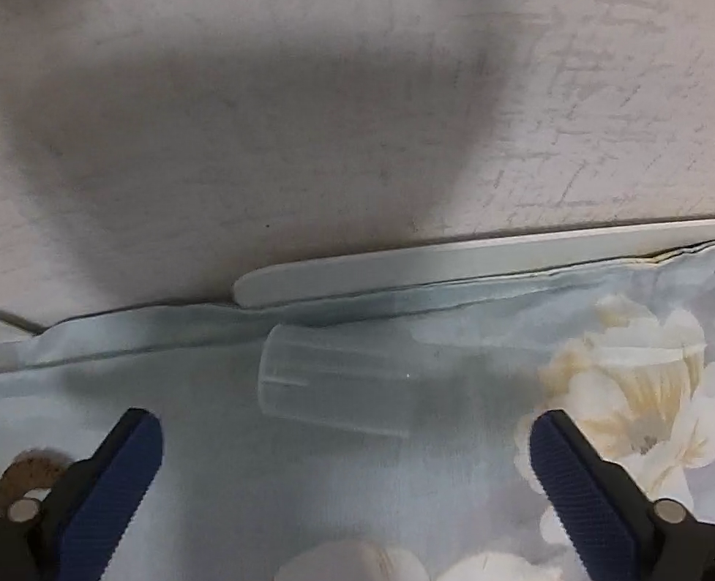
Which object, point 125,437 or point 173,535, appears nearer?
point 125,437

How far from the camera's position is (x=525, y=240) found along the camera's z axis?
14.2 cm

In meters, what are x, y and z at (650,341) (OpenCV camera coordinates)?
(0.121, 0.022, 0.157)

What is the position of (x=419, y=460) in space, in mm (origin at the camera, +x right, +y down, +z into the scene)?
(23, 61, 153)

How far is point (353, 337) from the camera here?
167 mm

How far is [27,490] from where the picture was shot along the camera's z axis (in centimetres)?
14.2

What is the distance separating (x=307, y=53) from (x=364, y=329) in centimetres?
11.3

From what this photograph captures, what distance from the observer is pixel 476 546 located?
0.465ft

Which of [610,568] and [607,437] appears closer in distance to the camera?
[610,568]

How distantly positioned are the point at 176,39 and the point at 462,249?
0.108m

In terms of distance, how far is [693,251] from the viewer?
6.19 inches

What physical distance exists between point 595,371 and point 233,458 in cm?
14.3

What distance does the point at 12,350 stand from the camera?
0.169 metres

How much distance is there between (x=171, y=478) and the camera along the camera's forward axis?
0.502 ft

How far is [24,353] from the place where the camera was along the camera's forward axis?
6.64 inches

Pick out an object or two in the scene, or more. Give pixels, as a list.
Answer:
- clear plastic tube [336,389]

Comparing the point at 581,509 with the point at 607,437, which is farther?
the point at 607,437

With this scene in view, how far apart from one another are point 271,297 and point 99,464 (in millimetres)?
94
